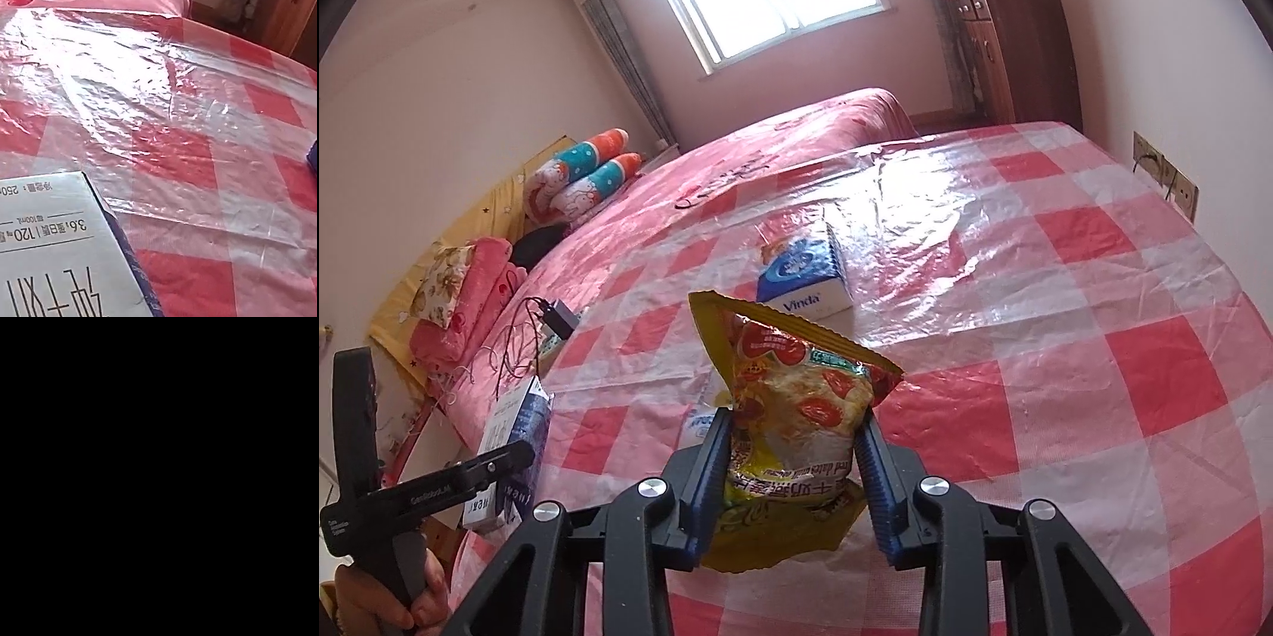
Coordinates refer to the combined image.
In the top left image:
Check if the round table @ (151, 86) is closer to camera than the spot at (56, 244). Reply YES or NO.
NO
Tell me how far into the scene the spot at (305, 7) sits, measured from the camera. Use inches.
Approx. 57.4 in
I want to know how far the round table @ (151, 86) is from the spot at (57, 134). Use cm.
Approx. 10.7 cm
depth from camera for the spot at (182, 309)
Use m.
Approx. 0.163 m
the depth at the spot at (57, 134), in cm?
Approx. 23.0 cm
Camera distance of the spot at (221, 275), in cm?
Approx. 18.5 cm
